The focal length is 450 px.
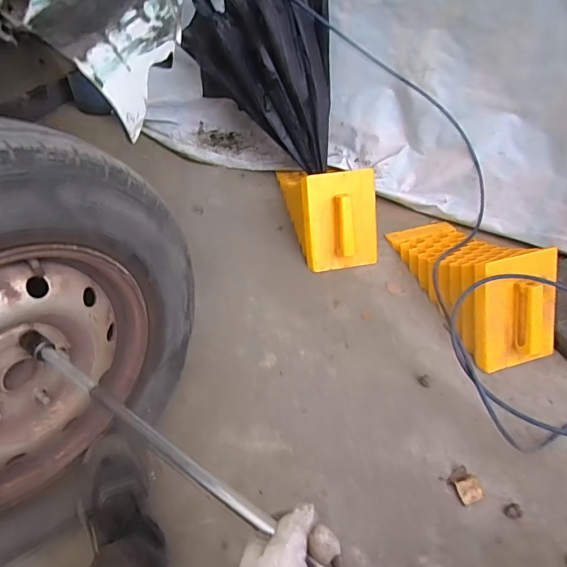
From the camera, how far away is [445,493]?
826 millimetres

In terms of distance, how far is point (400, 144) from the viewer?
1414mm

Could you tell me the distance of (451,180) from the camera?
1.34 metres

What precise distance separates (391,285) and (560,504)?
0.56 metres

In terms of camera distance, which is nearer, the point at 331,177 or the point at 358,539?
the point at 358,539

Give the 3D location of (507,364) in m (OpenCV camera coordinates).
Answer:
(0.484, 0.175, 0.996)

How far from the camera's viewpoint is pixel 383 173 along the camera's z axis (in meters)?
1.41

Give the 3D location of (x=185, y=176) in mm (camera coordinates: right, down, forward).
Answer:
(-311, -341, 1421)

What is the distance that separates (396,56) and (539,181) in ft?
1.75

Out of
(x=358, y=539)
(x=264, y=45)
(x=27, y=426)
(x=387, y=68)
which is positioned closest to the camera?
(x=27, y=426)

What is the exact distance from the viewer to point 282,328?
1.05 m

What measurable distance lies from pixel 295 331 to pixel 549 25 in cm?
93.4

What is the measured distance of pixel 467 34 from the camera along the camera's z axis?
3.836 ft

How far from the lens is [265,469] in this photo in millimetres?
845

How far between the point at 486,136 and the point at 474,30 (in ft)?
0.88

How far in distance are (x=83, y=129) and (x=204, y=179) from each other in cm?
56.8

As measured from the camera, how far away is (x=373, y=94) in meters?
1.40

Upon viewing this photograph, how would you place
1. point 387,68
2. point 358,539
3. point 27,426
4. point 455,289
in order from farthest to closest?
point 387,68, point 455,289, point 358,539, point 27,426

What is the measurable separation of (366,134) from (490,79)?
36.5 cm

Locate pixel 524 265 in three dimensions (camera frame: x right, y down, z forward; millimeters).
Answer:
(490, -37, 934)

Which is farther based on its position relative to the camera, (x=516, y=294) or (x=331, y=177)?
(x=331, y=177)

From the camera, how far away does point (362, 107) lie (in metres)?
1.44

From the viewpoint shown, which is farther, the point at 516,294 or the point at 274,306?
the point at 274,306
